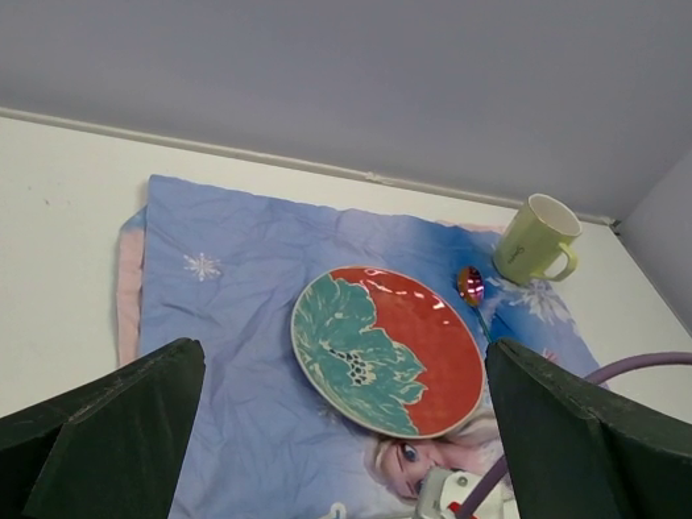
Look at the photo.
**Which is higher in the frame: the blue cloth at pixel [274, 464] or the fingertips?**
The fingertips are higher in the frame.

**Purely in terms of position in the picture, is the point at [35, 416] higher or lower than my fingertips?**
In the picture, the point at [35, 416] appears lower than the fingertips.

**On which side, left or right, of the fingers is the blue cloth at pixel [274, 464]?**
I'm going with left.

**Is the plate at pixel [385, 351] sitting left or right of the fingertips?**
Confirmed: right.

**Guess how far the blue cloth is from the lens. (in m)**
Somewhere near 0.423 m.

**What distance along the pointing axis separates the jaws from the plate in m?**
Roughly 0.210 m.

